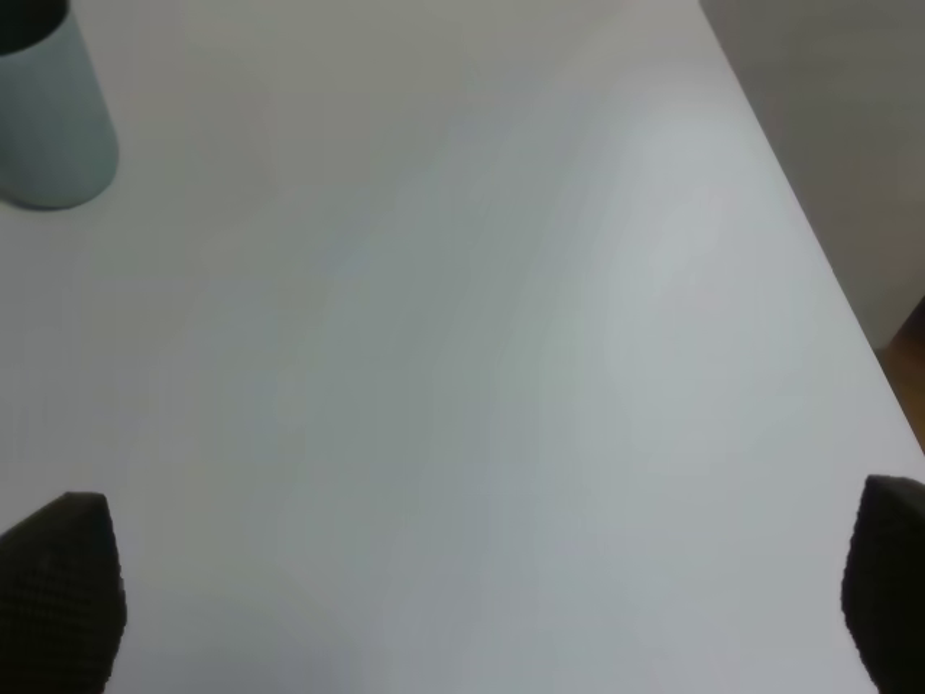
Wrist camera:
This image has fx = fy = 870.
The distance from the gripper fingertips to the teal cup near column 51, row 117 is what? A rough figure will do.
approx 371 millimeters
